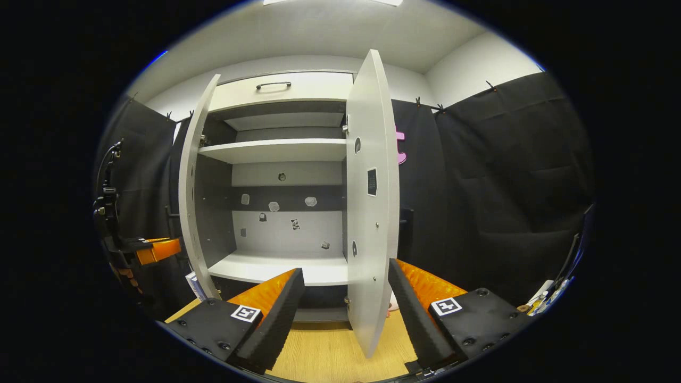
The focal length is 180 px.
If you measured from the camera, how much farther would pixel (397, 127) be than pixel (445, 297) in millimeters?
about 813mm
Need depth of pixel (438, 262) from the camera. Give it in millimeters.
about 842mm
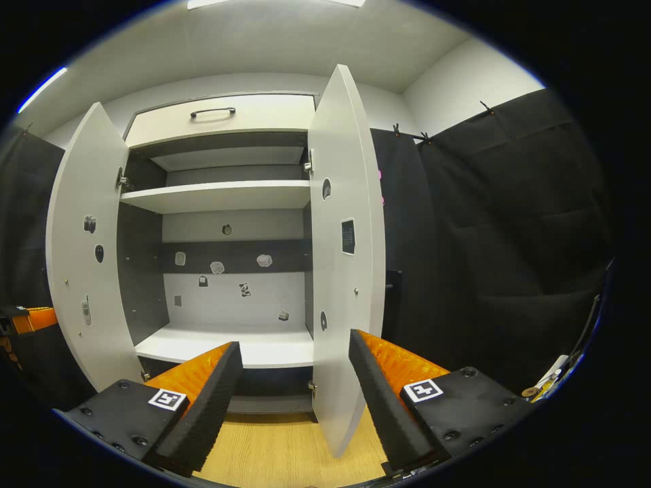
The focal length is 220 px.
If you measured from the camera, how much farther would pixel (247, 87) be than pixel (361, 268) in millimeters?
about 691mm
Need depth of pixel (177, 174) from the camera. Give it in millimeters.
about 546mm
